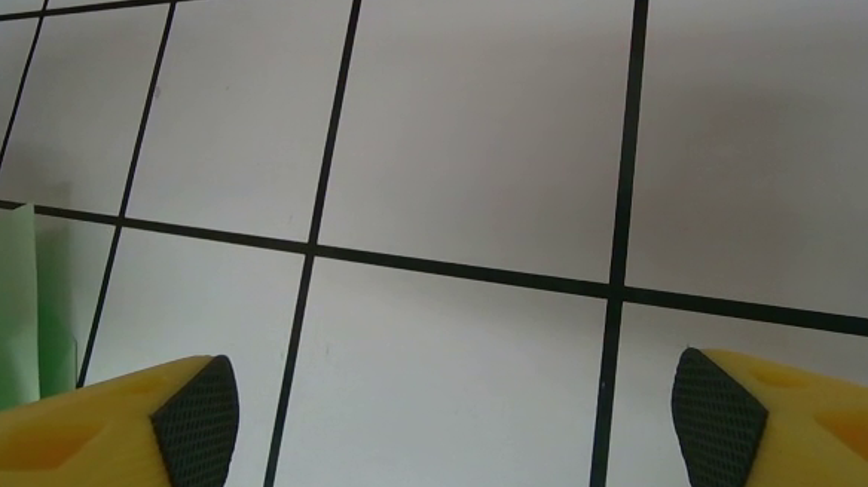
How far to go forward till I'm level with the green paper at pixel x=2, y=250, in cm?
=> 14.3
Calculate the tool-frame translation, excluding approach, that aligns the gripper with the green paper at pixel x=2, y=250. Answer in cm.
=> left: 19.6; down: 7.3
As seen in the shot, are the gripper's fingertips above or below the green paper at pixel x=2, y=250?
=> below
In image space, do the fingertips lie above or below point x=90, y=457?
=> above
